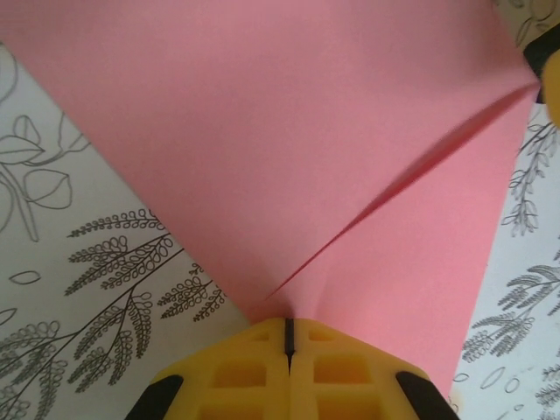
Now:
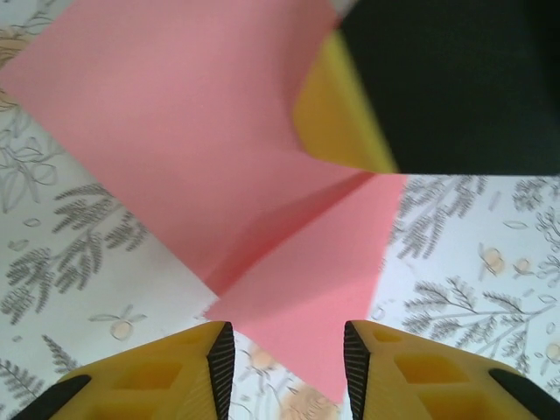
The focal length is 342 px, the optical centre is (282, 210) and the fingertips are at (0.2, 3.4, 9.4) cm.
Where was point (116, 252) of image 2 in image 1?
[176, 323]
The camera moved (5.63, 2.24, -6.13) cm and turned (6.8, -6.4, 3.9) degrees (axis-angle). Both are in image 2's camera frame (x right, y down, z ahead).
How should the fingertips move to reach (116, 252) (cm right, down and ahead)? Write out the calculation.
Same point in image 1: (176, 323)
Lens distortion: small
Corrected for the turn = (176, 323) rotated by (-6.8, 6.4, -3.9) degrees = (222, 372)
Parallax in y = 372 − 252 = 120 px
Pixels from centre = 372 − 210 = 162 px
Depth = (focal length × move down − pixels from centre × move ahead) / parallax = (342 × 2.24 − 162 × (-6.13)) / 120 = (766.08 − (-993.06)) / 120 = 1759.14 / 120 = 14.7 cm
Right of the camera = (x − centre x) × depth / focal length = (116 − 282) × 14.7 / 342 = -7.1 cm
Down from the camera = (y − centre y) × depth / focal length = (252 − 210) × 14.7 / 342 = 1.8 cm
From the fingertips = (right, down, depth) − fingertips = (-7.1, 1.8, 14.7) − (0.2, 3.4, 9.4) = (-7.3, -1.6, 5.3) cm
Is that point where the fingertips would close? no
